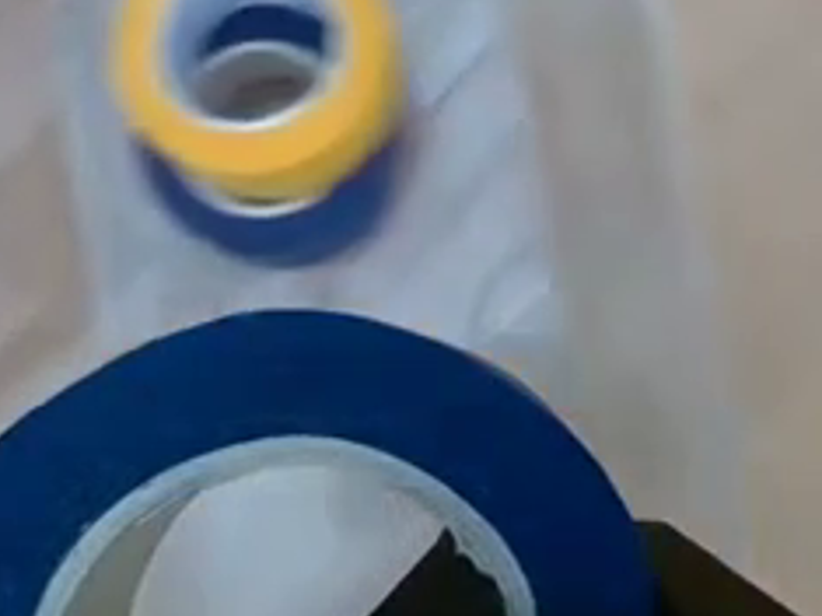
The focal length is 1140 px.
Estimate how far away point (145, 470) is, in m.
0.096
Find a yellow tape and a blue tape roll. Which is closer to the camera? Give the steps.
Yellow tape: pixel (264, 159), depth ≈ 24.9 cm
Blue tape roll: pixel (278, 386), depth ≈ 9.5 cm
Depths: 9.5 < 24.9
Closer to the camera: blue tape roll
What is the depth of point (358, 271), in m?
0.303
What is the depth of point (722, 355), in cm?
29.9
